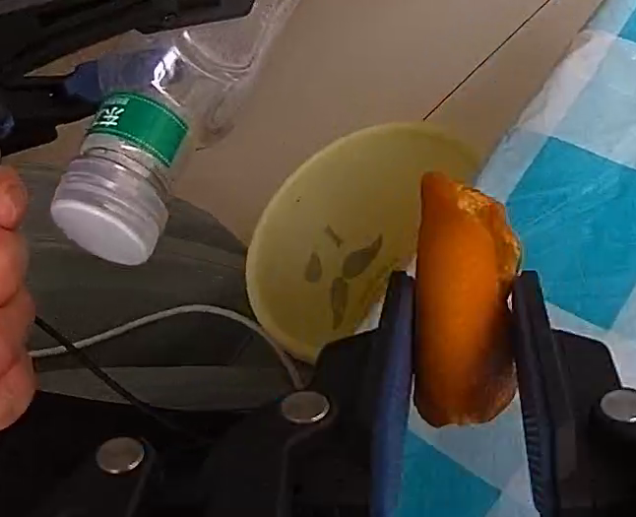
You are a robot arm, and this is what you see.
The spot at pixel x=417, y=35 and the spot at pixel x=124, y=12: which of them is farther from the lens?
the spot at pixel x=417, y=35
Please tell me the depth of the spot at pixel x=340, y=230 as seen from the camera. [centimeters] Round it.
about 58 cm
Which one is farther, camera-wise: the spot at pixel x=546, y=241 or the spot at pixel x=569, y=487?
the spot at pixel x=546, y=241
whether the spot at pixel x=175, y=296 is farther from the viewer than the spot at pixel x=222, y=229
nope
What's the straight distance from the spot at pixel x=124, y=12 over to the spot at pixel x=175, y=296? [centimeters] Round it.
about 43 cm
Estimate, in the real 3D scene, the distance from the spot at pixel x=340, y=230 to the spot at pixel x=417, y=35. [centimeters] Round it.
about 53 cm
